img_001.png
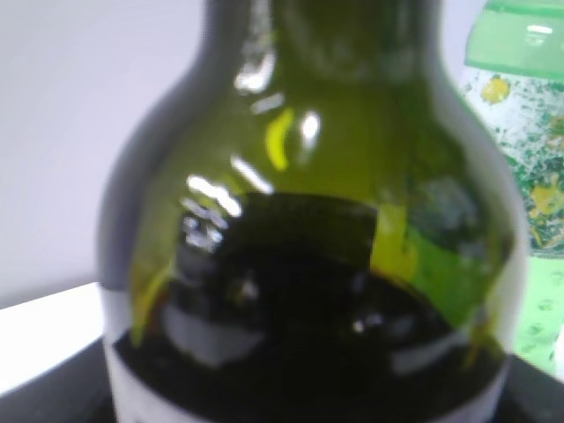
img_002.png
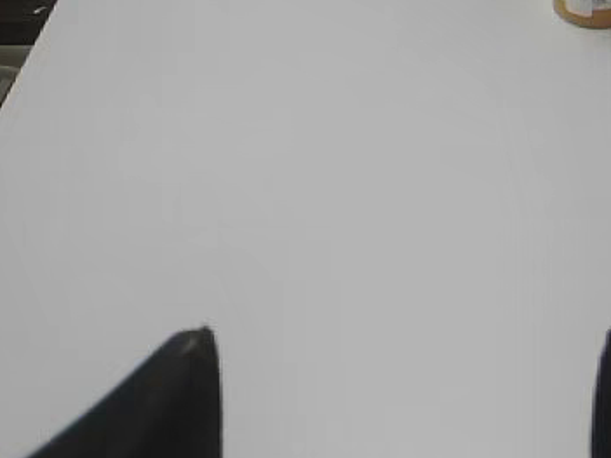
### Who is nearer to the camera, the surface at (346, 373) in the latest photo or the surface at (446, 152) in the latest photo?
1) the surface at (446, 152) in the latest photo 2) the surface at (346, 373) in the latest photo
2) the surface at (346, 373) in the latest photo

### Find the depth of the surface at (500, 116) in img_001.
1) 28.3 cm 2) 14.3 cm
2) 14.3 cm

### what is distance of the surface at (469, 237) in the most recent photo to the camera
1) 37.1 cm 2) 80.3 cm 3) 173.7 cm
1) 37.1 cm

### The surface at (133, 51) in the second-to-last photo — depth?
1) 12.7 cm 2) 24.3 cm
2) 24.3 cm

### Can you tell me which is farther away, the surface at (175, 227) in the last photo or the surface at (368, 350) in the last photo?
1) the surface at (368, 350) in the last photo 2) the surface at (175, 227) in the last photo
2) the surface at (175, 227) in the last photo

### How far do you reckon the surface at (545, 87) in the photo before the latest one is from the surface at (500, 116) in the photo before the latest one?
1.5 cm

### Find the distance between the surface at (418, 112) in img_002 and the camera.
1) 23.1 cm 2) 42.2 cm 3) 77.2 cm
2) 42.2 cm

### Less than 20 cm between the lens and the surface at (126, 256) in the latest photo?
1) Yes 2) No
2) No

